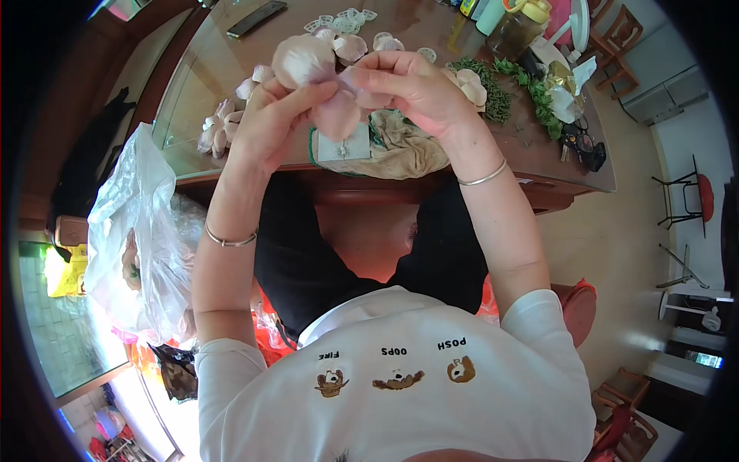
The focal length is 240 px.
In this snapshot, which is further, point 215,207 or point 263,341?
point 263,341

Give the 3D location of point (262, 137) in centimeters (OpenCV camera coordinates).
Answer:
(-9.5, -8.1, 16.4)

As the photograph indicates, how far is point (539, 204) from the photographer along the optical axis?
65.4 cm

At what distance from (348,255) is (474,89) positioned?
28.00 inches

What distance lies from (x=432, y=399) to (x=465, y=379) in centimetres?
4.1

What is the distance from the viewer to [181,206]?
39.0cm

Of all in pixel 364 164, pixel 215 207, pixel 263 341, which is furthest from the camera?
pixel 263 341

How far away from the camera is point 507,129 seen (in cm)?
37.3

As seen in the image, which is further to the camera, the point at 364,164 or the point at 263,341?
the point at 263,341

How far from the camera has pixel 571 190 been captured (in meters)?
0.486

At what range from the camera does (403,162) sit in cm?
35.7

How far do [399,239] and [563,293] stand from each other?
2.080ft

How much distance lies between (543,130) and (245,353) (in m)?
0.655

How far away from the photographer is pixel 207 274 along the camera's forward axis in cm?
21.6

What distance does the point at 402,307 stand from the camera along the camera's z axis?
32.9 cm

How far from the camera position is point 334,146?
341mm

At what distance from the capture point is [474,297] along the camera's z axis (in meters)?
0.460

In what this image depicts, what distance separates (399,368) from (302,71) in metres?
0.283

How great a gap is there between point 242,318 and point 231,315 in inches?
0.67

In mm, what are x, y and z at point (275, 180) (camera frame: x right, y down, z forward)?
(-187, -101, 389)

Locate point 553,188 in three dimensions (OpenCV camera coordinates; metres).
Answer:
(0.458, -0.127, 0.487)

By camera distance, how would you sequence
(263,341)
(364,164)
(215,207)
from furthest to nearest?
(263,341) > (364,164) > (215,207)
